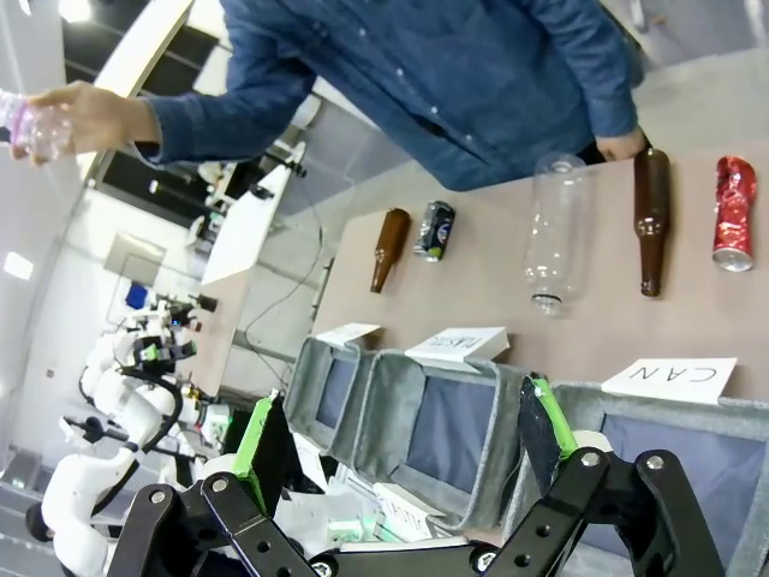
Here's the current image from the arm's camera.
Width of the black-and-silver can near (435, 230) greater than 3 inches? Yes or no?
no
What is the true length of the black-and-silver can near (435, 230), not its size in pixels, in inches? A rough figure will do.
5 inches
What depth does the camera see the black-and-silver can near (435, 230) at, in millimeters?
829 millimeters
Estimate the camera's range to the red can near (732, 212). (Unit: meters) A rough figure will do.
0.37 meters
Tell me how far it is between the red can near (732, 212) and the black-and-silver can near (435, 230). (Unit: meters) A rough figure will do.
0.54 meters
